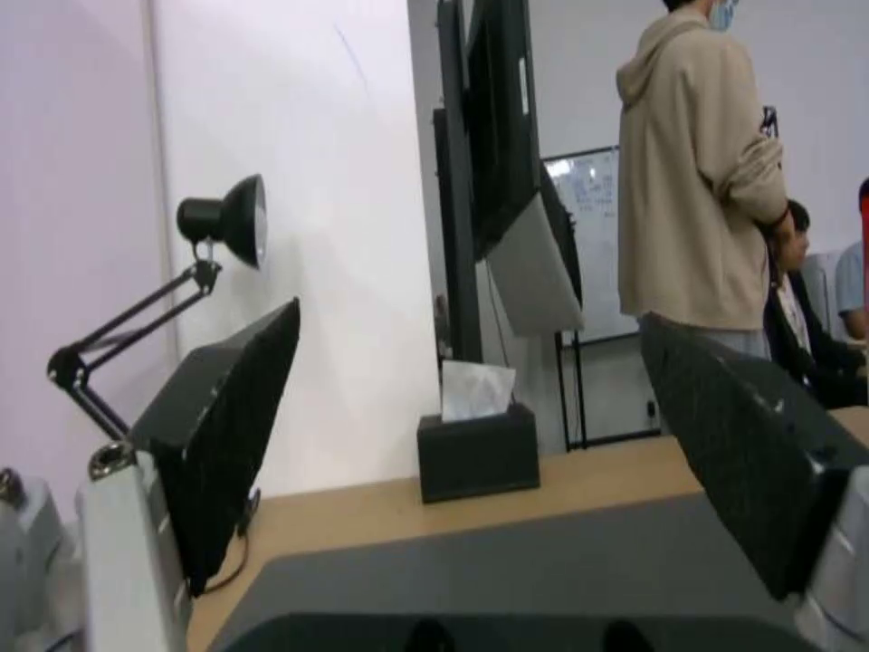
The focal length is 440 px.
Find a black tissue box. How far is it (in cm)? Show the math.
Location: (484, 455)
Edge pixels: (419, 461), (537, 444)
Size in pixels = sqrt((537 - 419)^2 + (461 - 444)^2) = 119 px
True size ≈ 19.5 cm
Depth = focal length * true size / size in pixels = 440 * 19.5 / 119 = 72.1 cm
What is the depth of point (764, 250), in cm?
125.2
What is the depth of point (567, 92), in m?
3.14
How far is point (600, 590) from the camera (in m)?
0.44
